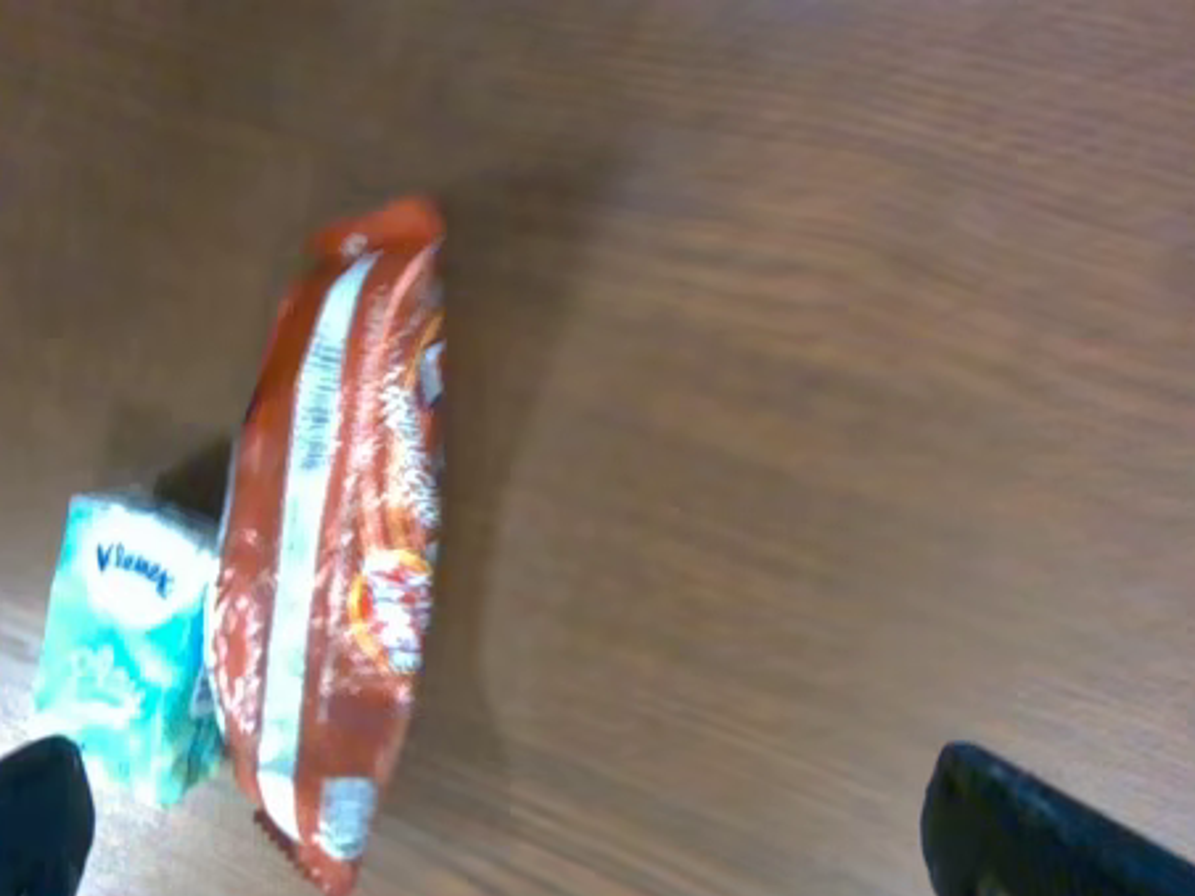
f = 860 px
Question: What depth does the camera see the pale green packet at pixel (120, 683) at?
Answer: Approximately 22.8cm

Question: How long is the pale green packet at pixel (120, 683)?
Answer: Approximately 7.9cm

